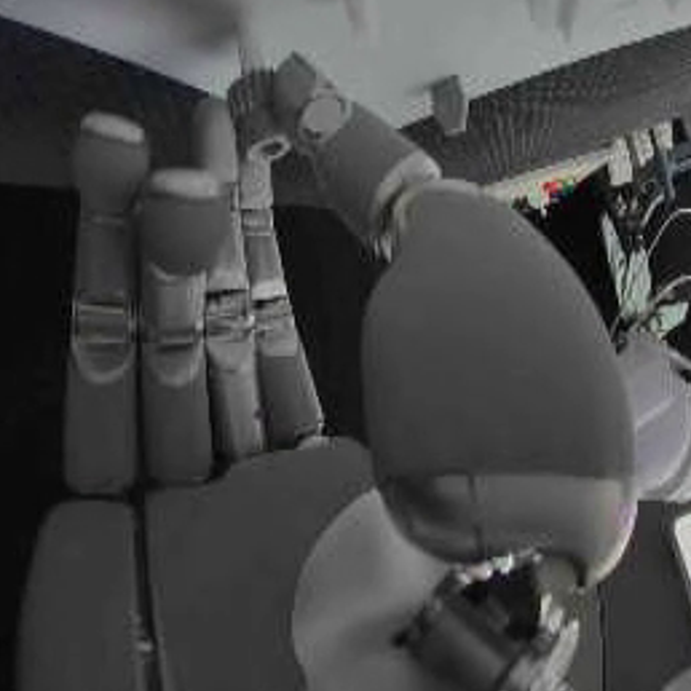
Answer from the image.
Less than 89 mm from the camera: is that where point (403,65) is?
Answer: nope
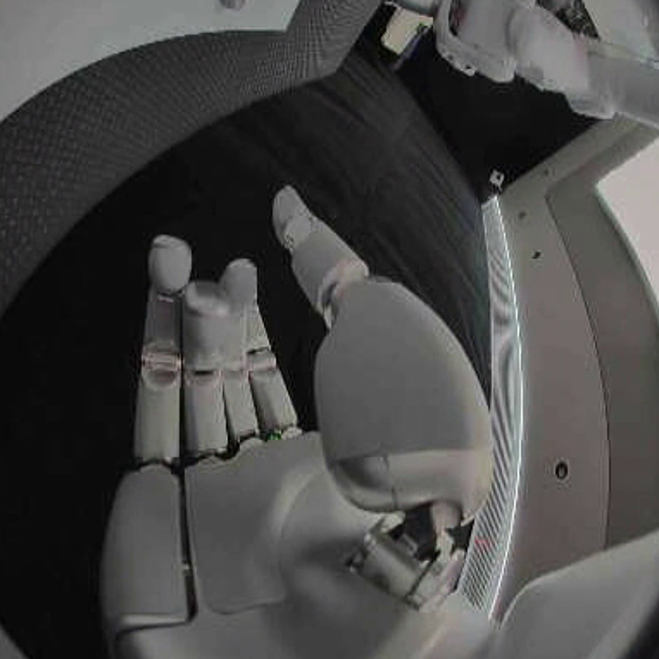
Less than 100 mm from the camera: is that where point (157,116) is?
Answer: nope
